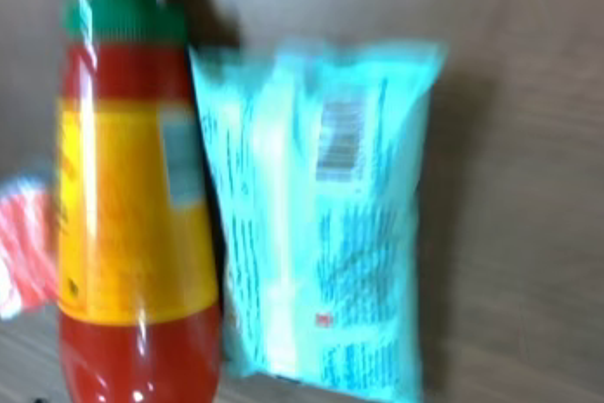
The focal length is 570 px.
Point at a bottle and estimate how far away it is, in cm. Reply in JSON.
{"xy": [139, 280], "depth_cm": 19.1}
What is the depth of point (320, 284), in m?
0.178
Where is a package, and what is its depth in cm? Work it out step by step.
Location: (7, 214)
Opposite edges: (1, 186), (38, 307)
Size in pixels = sqrt((38 - 1)**2 + (307 - 186)**2) = 127 px
Physical size ~ 5.6 cm
Distance = focal length * physical size / size in pixels = 570 * 5.6 / 127 = 25.1 cm
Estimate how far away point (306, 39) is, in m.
0.190
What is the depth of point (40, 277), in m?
0.246
